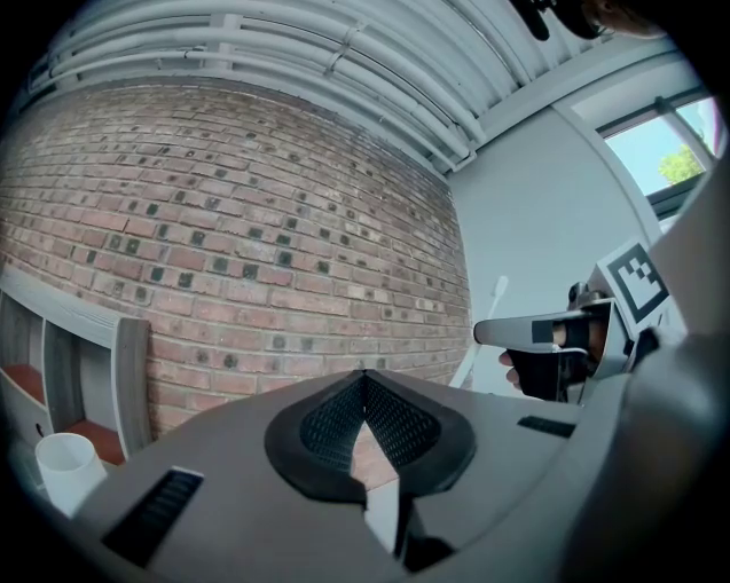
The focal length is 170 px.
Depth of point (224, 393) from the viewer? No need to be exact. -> About 32 centimeters
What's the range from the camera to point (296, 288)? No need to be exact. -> About 47 centimeters
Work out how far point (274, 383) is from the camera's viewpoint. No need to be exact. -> About 39 centimeters
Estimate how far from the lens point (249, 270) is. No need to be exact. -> About 41 centimeters
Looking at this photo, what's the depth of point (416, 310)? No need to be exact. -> About 71 centimeters
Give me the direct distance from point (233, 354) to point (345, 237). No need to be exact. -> About 49 centimeters
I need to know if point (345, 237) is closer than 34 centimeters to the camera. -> Nope
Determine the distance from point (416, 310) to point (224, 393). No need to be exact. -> About 71 centimeters
